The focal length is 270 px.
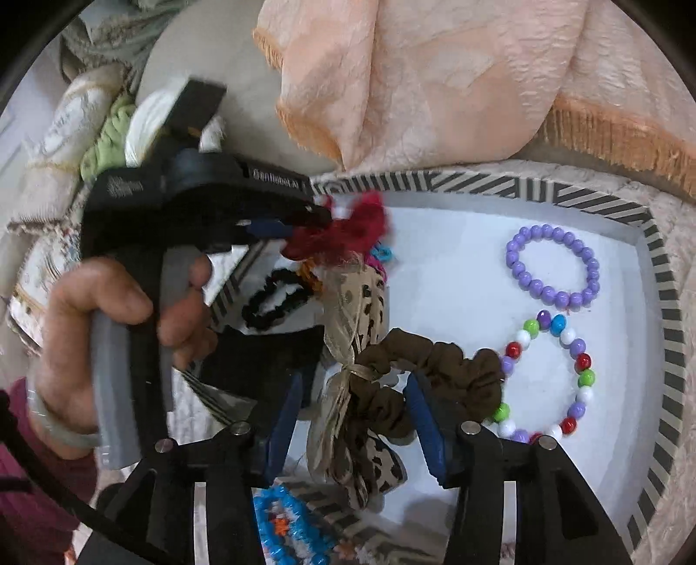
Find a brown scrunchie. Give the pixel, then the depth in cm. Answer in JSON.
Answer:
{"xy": [435, 370], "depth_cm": 12.3}

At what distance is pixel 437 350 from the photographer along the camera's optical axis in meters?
0.127

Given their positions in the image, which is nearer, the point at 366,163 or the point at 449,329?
the point at 449,329

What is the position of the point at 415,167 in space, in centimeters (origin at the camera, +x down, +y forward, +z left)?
(-15.8, 26.6, -7.4)

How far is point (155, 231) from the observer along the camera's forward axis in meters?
0.087

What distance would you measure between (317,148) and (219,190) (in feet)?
0.878

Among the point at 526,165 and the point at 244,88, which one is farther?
the point at 244,88

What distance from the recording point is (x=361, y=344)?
0.478 feet

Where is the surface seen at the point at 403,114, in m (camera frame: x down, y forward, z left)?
(-0.209, 0.229, -0.058)

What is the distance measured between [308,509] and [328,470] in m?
0.051

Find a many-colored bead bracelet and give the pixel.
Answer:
(583, 373)

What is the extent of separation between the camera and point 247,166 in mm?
106

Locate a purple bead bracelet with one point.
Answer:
[553, 265]

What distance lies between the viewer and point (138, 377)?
92mm

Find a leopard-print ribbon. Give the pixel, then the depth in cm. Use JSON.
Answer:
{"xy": [357, 321], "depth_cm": 14.9}

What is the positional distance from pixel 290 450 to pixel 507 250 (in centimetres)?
19.7

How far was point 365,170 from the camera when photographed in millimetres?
309

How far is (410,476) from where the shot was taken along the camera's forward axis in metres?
0.118

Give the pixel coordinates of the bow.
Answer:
(343, 230)

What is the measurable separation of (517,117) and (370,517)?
12.42 inches

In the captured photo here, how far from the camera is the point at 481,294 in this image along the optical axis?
15.4 cm

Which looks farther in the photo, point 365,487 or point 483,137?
point 483,137
